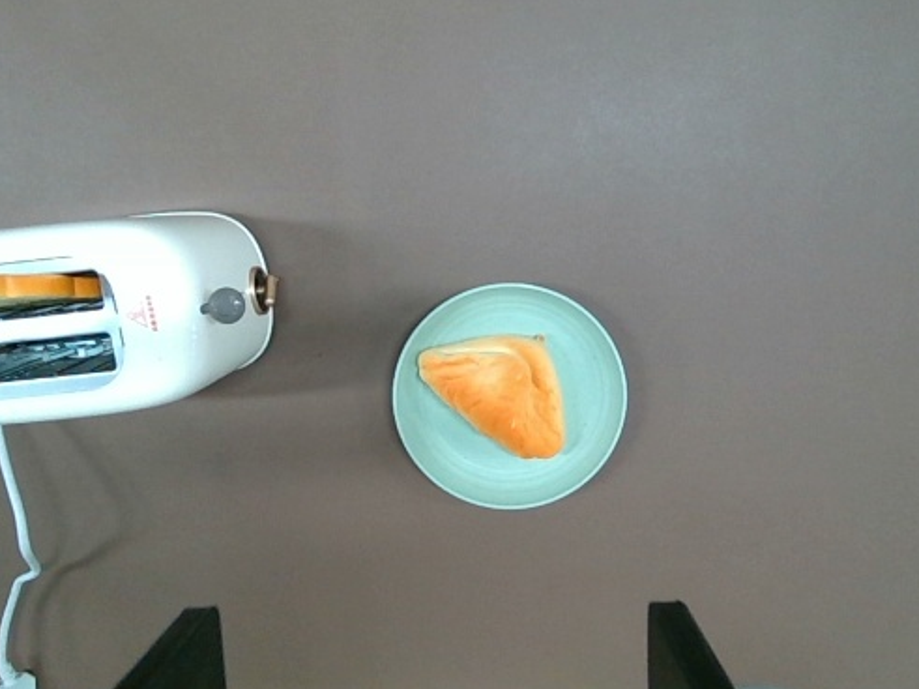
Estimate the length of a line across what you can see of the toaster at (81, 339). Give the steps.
Physical size ≈ 12.6 cm
Edge pixels: (69, 226), (89, 414)
Apparent size = √((89 − 69)² + (414 − 226)²) = 189 px
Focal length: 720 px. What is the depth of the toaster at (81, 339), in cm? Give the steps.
Distance from the camera = focal length × physical size / apparent size = 720 × 12.6 / 189 = 48.0 cm
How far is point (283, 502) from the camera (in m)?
0.666
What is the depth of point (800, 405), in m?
0.638
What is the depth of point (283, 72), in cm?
59.4
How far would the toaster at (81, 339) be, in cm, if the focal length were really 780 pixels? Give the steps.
Distance from the camera = focal length × physical size / apparent size = 780 × 12.6 / 189 = 52.0 cm
